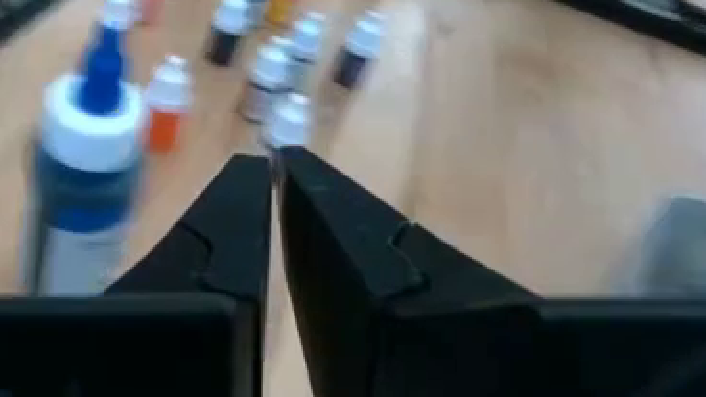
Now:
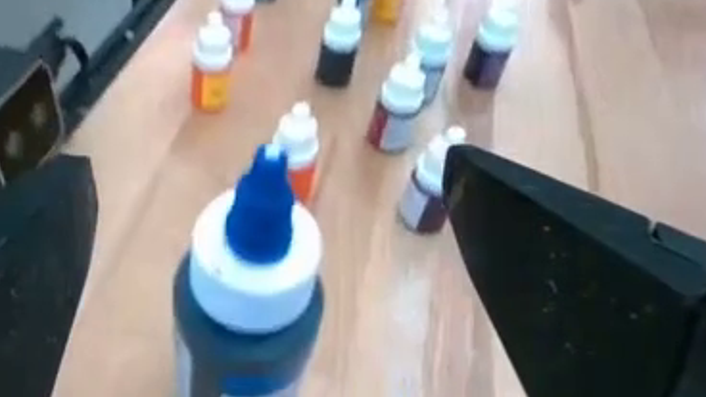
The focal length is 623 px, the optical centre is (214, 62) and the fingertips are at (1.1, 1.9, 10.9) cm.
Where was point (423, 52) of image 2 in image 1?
[293, 43]
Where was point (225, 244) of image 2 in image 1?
[66, 99]
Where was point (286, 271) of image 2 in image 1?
[111, 124]
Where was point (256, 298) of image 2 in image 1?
[84, 137]
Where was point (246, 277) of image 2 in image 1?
[80, 122]
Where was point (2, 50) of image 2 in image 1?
out of view
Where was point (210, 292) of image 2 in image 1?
[51, 132]
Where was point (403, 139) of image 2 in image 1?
[263, 110]
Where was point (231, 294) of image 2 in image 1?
[67, 134]
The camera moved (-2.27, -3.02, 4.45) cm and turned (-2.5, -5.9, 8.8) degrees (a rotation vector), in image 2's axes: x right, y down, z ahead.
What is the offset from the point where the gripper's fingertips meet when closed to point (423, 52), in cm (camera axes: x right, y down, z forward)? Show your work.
Match in image 1: (293, 43)
Lens distortion: small
Corrected for the turn = (293, 43) rotated by (2.5, 5.9, -8.8) degrees = (353, -2)
Parallax in x = 353 − 423 = -70 px
Pixels from centre = 353 − 214 = 139 px
Depth = (focal length × move right − pixels from centre × move ahead) / parallax = (623 × (-2.27) − 139 × 4.45) / (-70) = (-1414.21 − 618.55) / (-70) = -2032.76 / (-70) = 29.0 cm
Right of the camera = (x − centre x) × depth / focal length = (423 − 214) × 29.0 / 623 = 9.7 cm
Down from the camera = (y − centre y) × depth / focal length = (52 − 62) × 29.0 / 623 = -0.5 cm
From the fingertips = (right, down, depth) − fingertips = (9.7, -0.5, 29.0) − (1.1, 1.9, 10.9) = (8.6, -2.4, 18.1) cm
Between the fingers? no
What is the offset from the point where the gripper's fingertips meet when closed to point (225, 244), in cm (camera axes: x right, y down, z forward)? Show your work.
Match in image 1: (66, 99)
Lens distortion: small
Corrected for the turn = (66, 99) rotated by (2.5, 5.9, -8.8) degrees = (138, 88)
Parallax in y = 88 − 244 = -156 px
Pixels from centre = 88 − 62 = 26 px
Depth = (focal length × move down − pixels from centre × move ahead) / parallax = (623 × (-3.02) − 26 × 4.45) / (-156) = (-1881.46 − 115.7) / (-156) = -1997.16 / (-156) = 12.8 cm
Right of the camera = (x − centre x) × depth / focal length = (225 − 214) × 12.8 / 623 = 0.2 cm
Down from the camera = (y − centre y) × depth / focal length = (244 − 62) × 12.8 / 623 = 3.7 cm
From the fingertips = (right, down, depth) − fingertips = (0.2, 3.7, 12.8) − (1.1, 1.9, 10.9) = (-0.9, 1.8, 1.9) cm
Between the fingers? no
